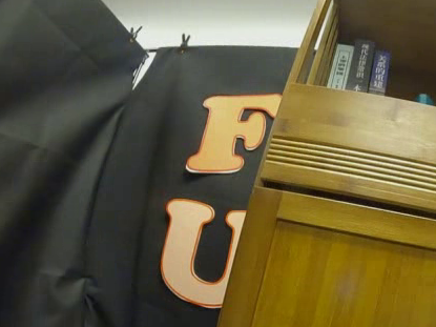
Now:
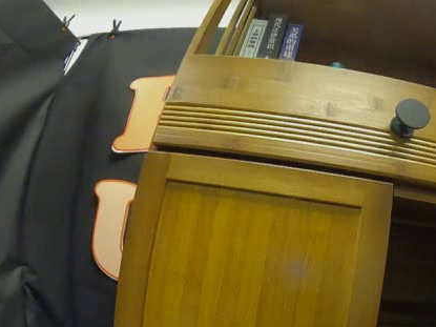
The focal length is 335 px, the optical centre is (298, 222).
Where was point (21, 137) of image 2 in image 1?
[90, 148]
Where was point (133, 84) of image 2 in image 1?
[207, 102]
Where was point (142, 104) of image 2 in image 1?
[217, 124]
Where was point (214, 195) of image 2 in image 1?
[327, 238]
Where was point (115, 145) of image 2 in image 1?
[188, 164]
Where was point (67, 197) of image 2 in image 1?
[136, 212]
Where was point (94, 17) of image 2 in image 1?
[161, 29]
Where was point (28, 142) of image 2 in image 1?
[97, 154]
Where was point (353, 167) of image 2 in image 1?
out of view
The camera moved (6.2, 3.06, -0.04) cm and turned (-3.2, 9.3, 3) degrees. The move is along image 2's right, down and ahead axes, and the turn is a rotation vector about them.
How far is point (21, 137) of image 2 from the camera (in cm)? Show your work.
In image 1: (90, 148)
Lens distortion: too large to triangulate
Depth by eye ≈ 70.3 cm
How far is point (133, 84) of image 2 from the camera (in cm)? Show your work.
In image 1: (207, 102)
Lens distortion: too large to triangulate
Depth by eye ≈ 87.2 cm
